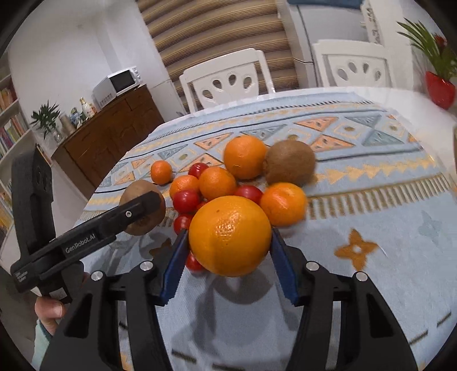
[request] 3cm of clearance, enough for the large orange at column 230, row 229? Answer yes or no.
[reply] No.
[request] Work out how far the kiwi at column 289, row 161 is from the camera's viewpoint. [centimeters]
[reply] Approx. 16.3cm.
